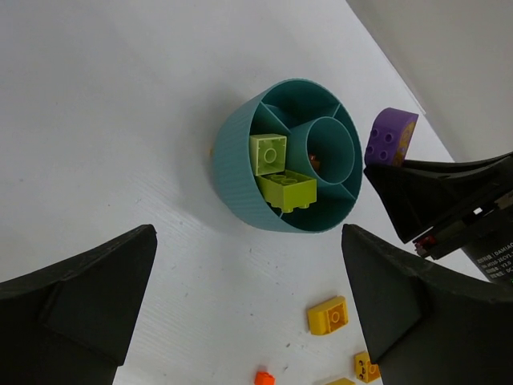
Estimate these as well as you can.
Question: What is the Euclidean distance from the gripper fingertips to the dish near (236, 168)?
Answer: 13.6 cm.

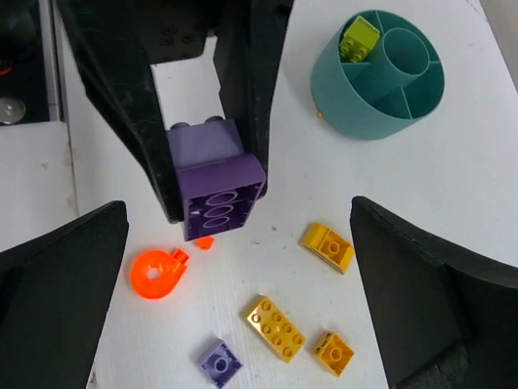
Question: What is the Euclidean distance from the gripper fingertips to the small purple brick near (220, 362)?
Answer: 29.8 cm.

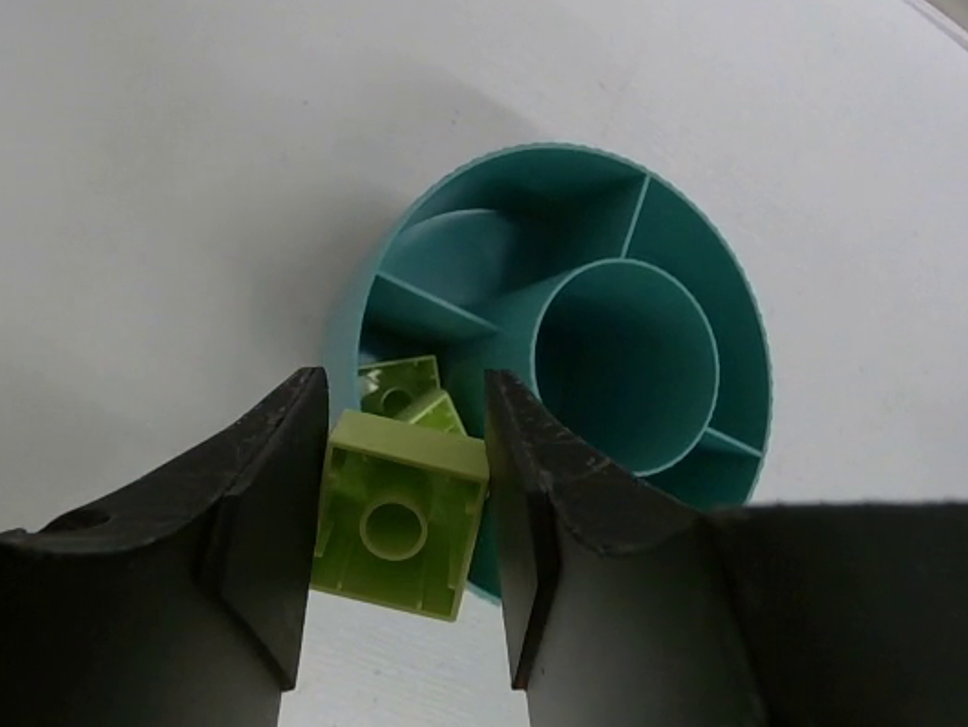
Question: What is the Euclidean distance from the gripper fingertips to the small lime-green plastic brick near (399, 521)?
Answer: 2.8 cm.

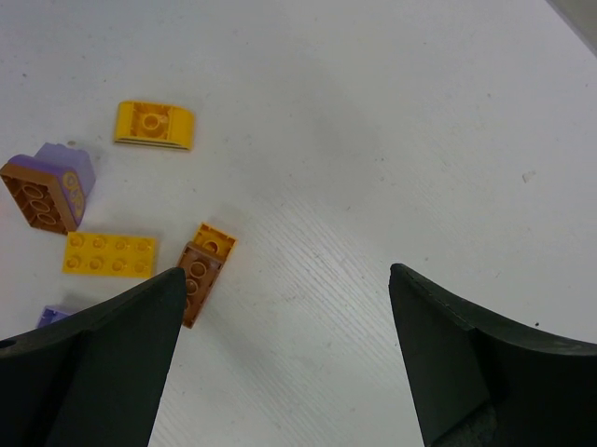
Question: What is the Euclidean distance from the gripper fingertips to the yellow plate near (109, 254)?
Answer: 18.9 cm.

